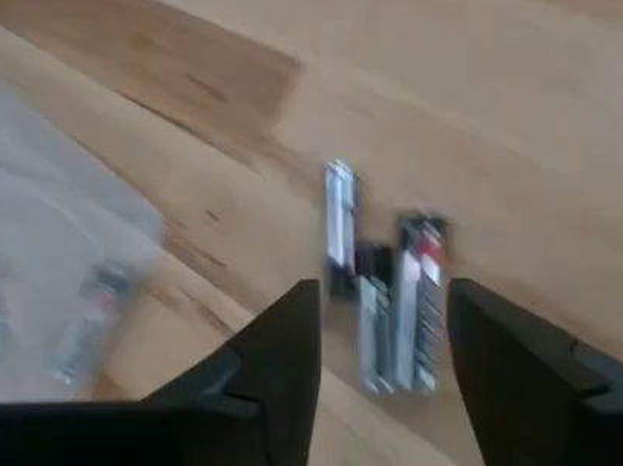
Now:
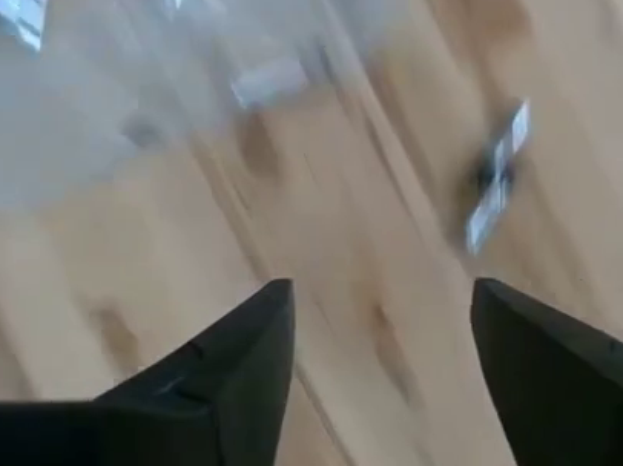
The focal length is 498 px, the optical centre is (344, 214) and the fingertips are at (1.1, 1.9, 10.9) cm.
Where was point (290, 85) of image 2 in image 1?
[103, 327]
